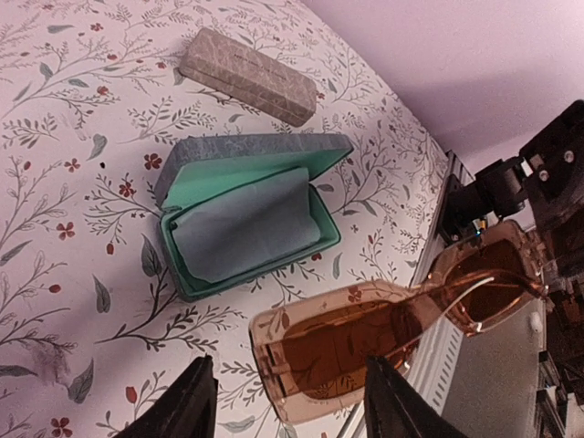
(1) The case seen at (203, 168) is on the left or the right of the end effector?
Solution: Pretty sure it's left.
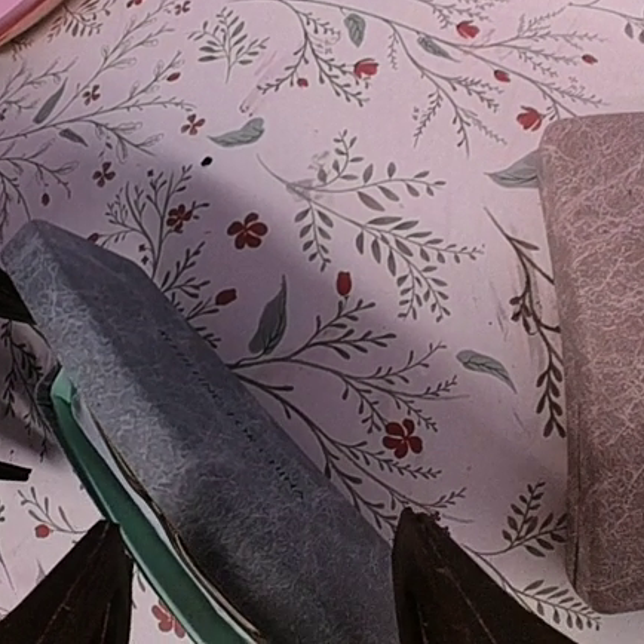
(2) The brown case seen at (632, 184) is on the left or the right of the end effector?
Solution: Pretty sure it's right.
